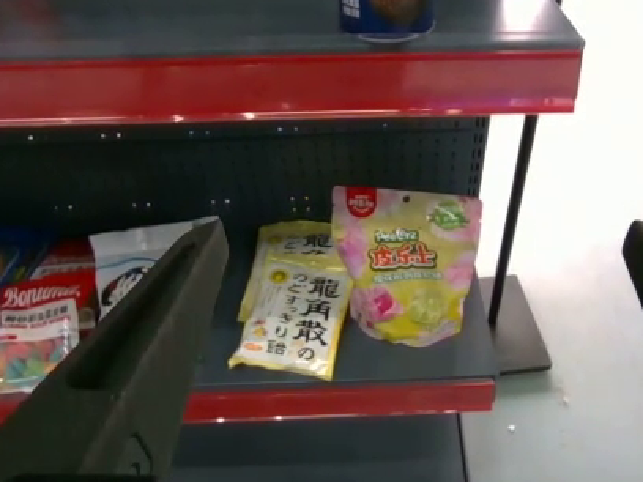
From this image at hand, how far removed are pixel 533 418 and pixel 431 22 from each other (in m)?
1.019

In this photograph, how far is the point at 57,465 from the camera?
0.068 meters

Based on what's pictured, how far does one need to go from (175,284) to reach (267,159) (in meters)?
0.691

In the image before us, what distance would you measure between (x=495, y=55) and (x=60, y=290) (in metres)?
0.637

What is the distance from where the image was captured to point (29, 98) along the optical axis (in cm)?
36.2

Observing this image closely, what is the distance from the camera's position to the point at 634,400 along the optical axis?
43.59 inches

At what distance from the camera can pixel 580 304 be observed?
51.62 inches

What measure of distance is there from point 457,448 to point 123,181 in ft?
2.461

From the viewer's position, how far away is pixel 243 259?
2.659 ft

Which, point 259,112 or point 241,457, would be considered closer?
point 259,112

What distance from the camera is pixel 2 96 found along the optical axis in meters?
0.363

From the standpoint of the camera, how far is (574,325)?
126.8 cm

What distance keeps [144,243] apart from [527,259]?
1.076 meters

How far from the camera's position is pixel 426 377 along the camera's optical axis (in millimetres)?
631

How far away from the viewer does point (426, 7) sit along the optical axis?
0.326m

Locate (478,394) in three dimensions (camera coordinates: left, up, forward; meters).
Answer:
(-0.197, -0.193, 0.626)

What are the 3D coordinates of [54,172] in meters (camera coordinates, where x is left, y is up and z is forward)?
(0.385, 0.099, 0.814)

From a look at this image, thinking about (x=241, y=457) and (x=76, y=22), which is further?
(x=241, y=457)

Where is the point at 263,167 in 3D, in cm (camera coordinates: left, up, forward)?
(8.1, 10.7, 79.0)

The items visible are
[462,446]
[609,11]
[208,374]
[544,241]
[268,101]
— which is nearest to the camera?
[268,101]

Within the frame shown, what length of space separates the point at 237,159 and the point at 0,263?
14.56 inches

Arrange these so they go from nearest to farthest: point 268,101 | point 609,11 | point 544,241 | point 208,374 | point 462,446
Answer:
point 268,101, point 208,374, point 462,446, point 544,241, point 609,11

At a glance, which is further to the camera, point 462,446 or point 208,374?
point 462,446
